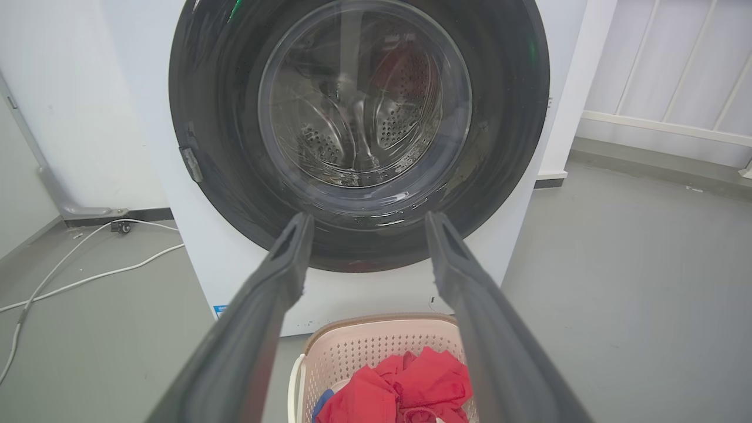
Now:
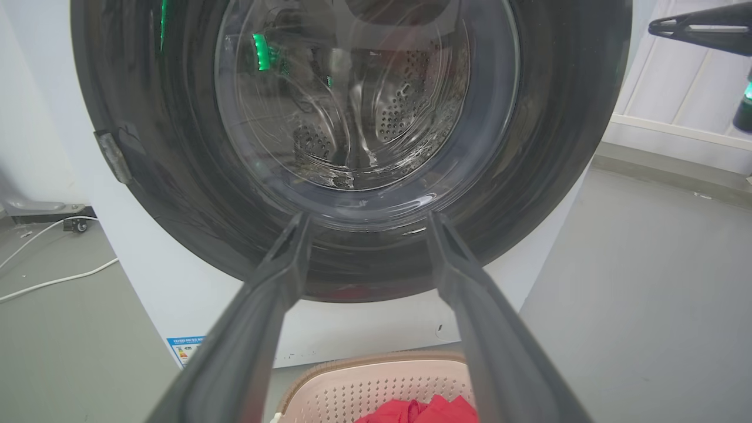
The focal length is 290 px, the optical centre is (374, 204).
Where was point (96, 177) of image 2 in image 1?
[173, 178]
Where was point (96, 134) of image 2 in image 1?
[180, 148]
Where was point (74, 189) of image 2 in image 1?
[120, 196]
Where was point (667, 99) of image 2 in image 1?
[658, 98]
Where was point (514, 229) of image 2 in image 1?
[480, 212]
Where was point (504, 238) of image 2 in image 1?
[473, 219]
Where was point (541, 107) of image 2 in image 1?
[491, 119]
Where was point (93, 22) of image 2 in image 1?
[184, 77]
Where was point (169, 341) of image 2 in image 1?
[215, 308]
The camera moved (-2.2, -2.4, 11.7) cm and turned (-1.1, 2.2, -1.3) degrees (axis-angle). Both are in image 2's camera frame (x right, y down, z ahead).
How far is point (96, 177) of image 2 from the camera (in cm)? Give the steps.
In image 1: (173, 178)
Lens distortion: too large to triangulate
Depth by eye ≈ 28.3 cm
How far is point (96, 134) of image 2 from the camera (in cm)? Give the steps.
In image 1: (180, 148)
Lens distortion: too large to triangulate
Depth by eye ≈ 23.7 cm
